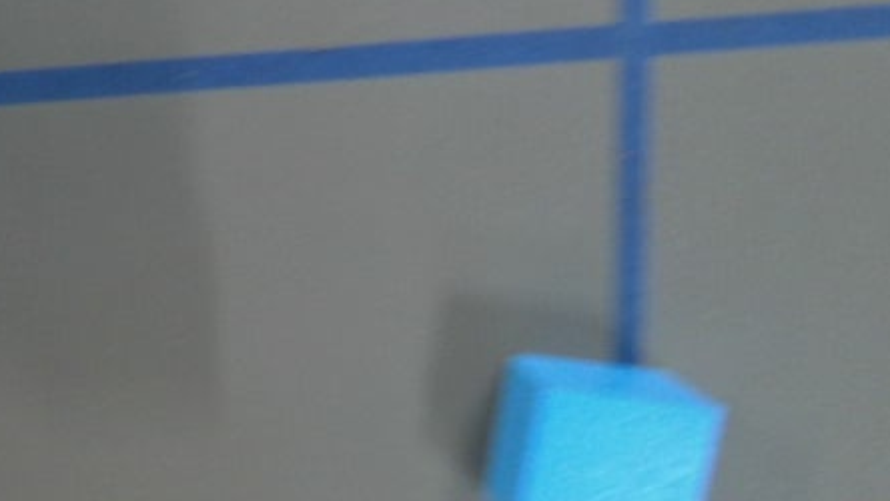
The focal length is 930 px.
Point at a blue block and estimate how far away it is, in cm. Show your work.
Location: (604, 451)
Edges: (489, 451), (710, 478)
Span in the image = sqrt((710 - 489)**2 + (478 - 451)**2) = 223 px
Actual span ~ 6.8 cm
Depth = focal length * actual span / span in the image = 930 * 6.8 / 223 = 28.4 cm
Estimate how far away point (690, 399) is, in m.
0.265
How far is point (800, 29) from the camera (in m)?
0.285
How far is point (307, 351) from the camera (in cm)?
30.4
